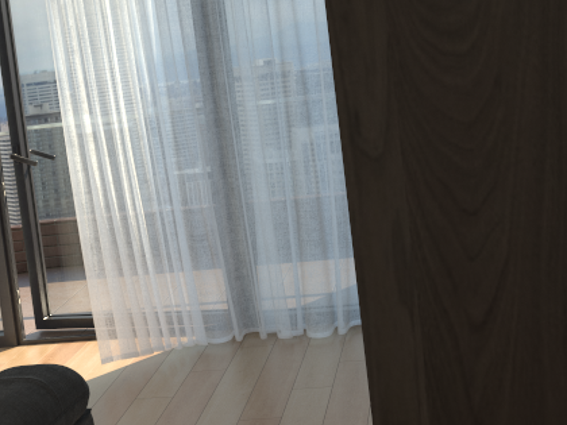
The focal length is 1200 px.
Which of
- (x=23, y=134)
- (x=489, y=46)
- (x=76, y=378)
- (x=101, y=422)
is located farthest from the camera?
(x=23, y=134)

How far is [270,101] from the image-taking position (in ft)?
17.0

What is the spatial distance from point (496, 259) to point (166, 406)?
154 inches

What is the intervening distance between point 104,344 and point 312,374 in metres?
0.89

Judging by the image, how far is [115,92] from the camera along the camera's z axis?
515cm

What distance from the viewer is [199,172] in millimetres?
5339

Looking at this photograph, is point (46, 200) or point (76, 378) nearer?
point (76, 378)

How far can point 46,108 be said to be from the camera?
5773mm

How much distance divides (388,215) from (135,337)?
173 inches

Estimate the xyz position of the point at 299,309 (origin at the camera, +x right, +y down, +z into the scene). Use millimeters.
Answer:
(66, 425, 5331)

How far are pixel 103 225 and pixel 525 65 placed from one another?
443 centimetres

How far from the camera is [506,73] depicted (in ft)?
2.53

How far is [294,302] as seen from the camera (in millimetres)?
5321

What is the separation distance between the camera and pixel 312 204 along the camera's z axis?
5.19 m

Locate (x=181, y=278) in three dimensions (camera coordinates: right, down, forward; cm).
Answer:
(-45, 29, 534)

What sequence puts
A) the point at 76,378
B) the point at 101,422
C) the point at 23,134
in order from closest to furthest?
the point at 76,378
the point at 101,422
the point at 23,134

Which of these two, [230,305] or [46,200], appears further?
[46,200]

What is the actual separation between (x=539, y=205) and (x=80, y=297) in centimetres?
527

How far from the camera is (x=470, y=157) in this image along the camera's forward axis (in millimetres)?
783

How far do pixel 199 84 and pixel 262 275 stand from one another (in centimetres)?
91

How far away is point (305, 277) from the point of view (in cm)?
525

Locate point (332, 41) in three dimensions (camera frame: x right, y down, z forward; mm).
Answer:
(32, -112, 781)

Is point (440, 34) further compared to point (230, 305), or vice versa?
point (230, 305)
